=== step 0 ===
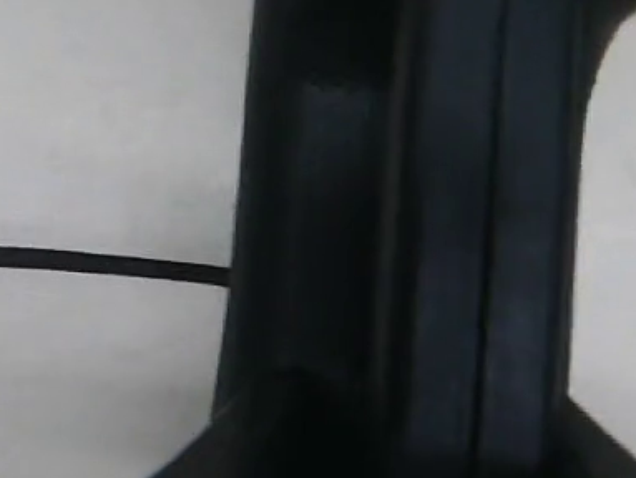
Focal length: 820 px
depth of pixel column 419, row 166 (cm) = 9.8
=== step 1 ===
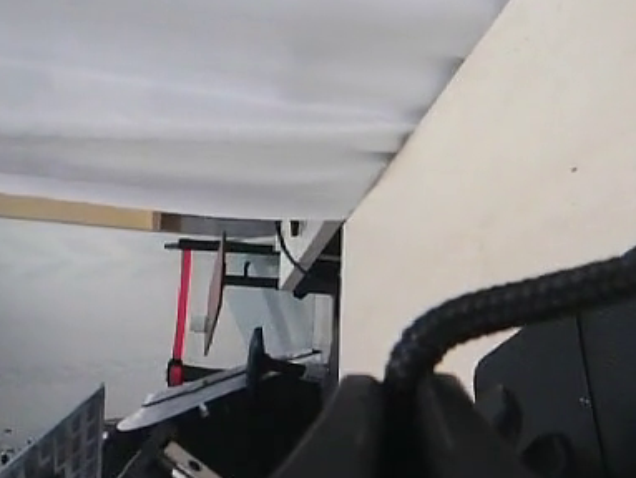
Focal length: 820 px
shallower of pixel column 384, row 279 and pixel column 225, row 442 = pixel column 384, row 279
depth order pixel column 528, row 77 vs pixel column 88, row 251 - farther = pixel column 88, row 251
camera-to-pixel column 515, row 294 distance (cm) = 10.3
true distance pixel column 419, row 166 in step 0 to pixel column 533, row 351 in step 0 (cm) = 2.6
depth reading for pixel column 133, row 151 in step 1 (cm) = 75.6
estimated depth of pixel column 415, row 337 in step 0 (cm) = 9.4
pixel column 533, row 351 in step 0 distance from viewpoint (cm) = 9.4
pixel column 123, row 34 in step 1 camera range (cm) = 61.7
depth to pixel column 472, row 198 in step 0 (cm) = 9.7
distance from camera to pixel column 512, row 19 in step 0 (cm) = 10.1
